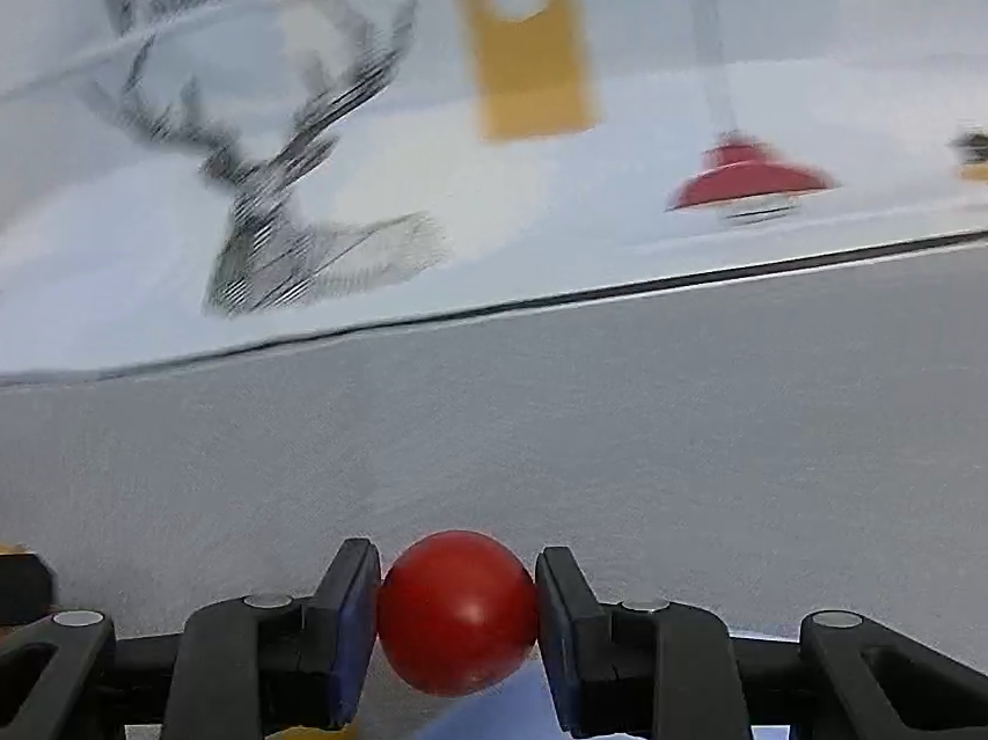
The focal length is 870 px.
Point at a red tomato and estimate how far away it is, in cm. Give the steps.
Position in the image: (456, 607)
Opposite edges: (457, 530), (457, 695)
Size in the image = 695 - 530 = 165 px
Physical size ~ 2.6 cm
Depth = focal length * physical size / size in the image = 870 * 2.6 / 165 = 13.7 cm
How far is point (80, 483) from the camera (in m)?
0.352
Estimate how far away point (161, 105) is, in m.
0.462
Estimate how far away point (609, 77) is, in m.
0.440
